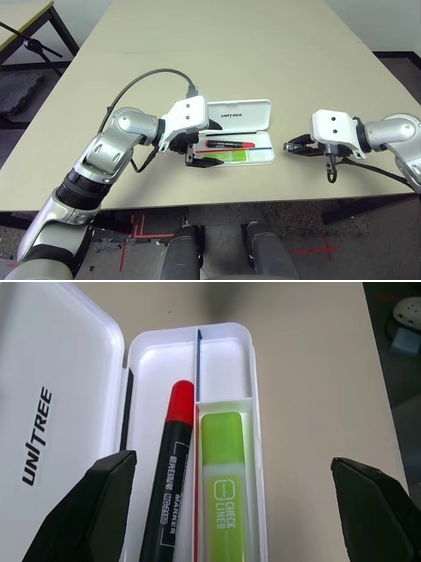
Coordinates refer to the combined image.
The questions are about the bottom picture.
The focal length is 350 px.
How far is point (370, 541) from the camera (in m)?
0.092
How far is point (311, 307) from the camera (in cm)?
25.5
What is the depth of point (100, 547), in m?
0.087
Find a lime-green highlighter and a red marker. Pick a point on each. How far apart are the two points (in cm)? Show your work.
Lime-green highlighter: pixel (226, 505), depth ≈ 19.3 cm
Red marker: pixel (166, 487), depth ≈ 20.0 cm
Offset in the image plane ≈ 3.6 cm
Depth offset = 20.0 - 19.3 = 0.7 cm
Total distance = √(offset in the image plane² + depth offset²) = √(3.6² + 0.7²) = 3.7 cm
